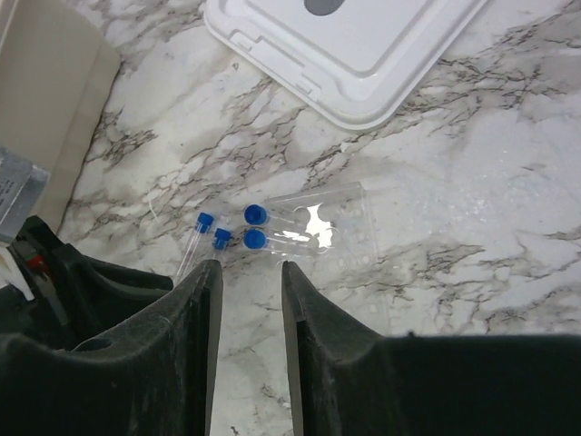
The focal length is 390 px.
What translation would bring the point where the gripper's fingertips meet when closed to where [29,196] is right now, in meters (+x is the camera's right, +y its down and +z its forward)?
(-0.109, -0.030, 0.030)

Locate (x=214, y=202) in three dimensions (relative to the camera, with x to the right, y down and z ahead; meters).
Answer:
(-0.071, -0.015, 0.360)

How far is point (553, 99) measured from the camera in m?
0.29

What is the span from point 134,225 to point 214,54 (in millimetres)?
186

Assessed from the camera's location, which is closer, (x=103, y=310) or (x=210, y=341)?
(x=210, y=341)

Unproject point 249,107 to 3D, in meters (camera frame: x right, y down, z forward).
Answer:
(-0.039, -0.101, 0.361)

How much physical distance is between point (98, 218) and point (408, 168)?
307 millimetres

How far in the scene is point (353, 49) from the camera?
322mm

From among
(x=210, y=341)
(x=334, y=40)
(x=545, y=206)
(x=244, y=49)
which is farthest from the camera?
(x=244, y=49)

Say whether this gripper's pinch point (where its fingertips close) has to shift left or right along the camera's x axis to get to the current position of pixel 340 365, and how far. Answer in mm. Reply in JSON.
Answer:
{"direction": "right", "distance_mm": 21}

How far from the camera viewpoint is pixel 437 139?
1.018ft

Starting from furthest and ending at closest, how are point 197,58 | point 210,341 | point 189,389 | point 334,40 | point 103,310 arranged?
point 197,58 → point 334,40 → point 103,310 → point 210,341 → point 189,389

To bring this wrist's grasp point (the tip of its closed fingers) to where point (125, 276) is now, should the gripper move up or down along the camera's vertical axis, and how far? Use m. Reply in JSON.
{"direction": "down", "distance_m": 0.023}

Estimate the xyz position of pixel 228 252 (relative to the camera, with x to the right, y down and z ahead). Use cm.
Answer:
(-5.6, 3.1, 35.1)

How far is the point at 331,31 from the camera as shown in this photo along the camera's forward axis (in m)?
0.33

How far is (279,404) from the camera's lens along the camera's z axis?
1.059 feet

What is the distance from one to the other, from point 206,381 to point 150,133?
0.33 m

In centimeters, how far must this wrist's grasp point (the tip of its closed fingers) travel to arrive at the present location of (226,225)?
21.1

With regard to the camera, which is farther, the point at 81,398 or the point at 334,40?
the point at 334,40

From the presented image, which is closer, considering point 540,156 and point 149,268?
point 540,156

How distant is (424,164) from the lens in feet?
1.02

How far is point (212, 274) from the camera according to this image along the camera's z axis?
0.13 metres

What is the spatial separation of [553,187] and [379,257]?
128mm

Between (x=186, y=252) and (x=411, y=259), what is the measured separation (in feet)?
0.65

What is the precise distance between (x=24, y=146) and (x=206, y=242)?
0.18 metres

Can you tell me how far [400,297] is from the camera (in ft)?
1.00

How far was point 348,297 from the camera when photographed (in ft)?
1.04
